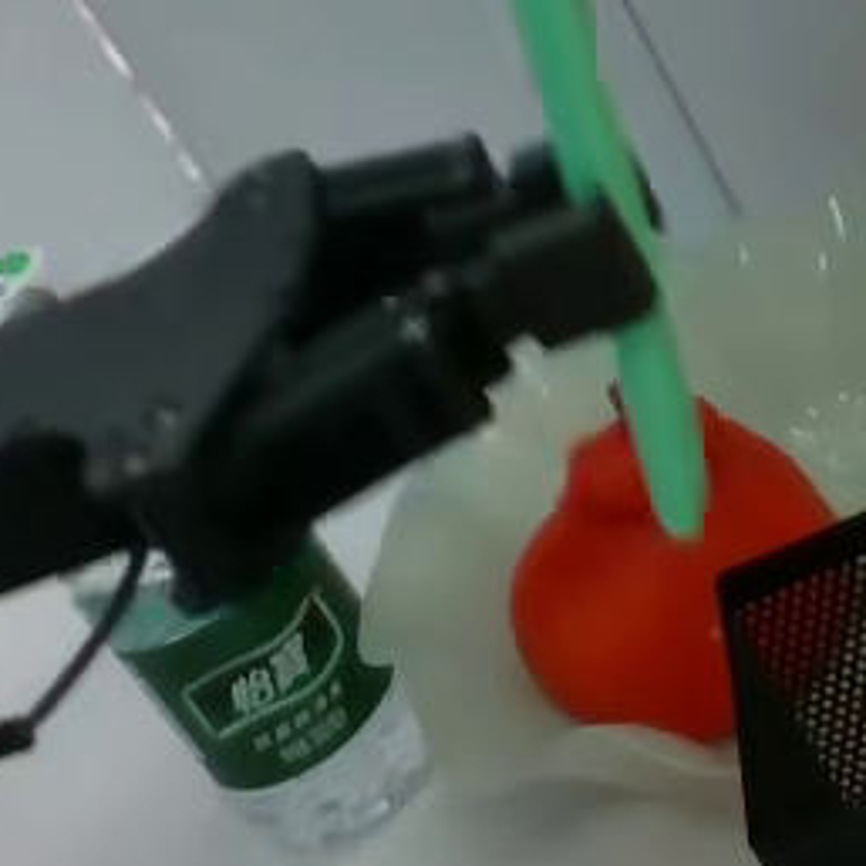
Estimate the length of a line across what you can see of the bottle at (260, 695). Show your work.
Physical span ≈ 5.2 cm
Opposite edges: (194, 748), (355, 621)
Apparent span = √((355 − 194)² + (748 − 621)²) = 205 px
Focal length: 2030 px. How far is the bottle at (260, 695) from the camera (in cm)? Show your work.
Distance = focal length × physical span / apparent span = 2030 × 5.2 / 205 = 51.5 cm
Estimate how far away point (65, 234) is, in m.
0.96
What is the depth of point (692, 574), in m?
0.49
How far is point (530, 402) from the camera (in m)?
0.59
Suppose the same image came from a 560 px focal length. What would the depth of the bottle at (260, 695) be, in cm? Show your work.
Distance = focal length × physical span / apparent span = 560 × 5.2 / 205 = 14.2 cm
